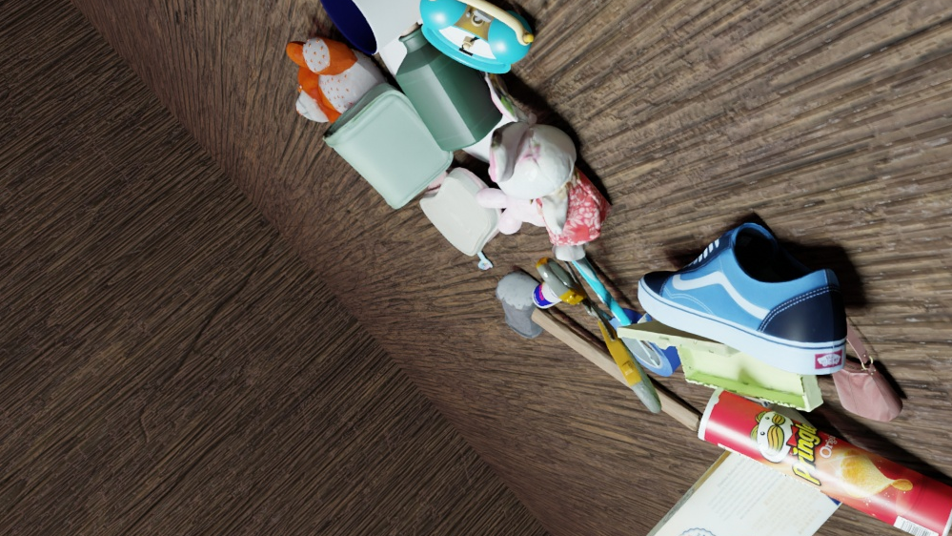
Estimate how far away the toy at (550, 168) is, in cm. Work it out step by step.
Edge pixels: (487, 75), (580, 259)
Actual span parallel to the image plane ≈ 19.4 cm
Span in the image = sqrt((580 - 487)^2 + (259 - 75)^2) = 206 px
Focal length ≈ 870 px
Depth = focal length * actual span / span in the image = 870 * 19.4 / 206 = 81.9 cm
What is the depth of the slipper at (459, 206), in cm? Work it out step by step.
Edge pixels: (443, 178), (496, 234)
Actual span parallel to the image plane ≈ 9.7 cm
Span in the image = sqrt((496 - 443)^2 + (234 - 178)^2) = 77 px
Depth = focal length * actual span / span in the image = 870 * 9.7 / 77 = 109.6 cm
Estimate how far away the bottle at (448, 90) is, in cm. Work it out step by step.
Edge pixels: (409, 33), (480, 141)
Actual span parallel to the image plane ≈ 12.5 cm
Span in the image = sqrt((480 - 409)^2 + (141 - 33)^2) = 129 px
Depth = focal length * actual span / span in the image = 870 * 12.5 / 129 = 84.3 cm
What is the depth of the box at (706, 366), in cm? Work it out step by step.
Edge pixels: (617, 332), (822, 403)
Actual span parallel to the image plane ≈ 20.4 cm
Span in the image = sqrt((822 - 617)^2 + (403 - 332)^2) = 217 px
Depth = focal length * actual span / span in the image = 870 * 20.4 / 217 = 81.8 cm
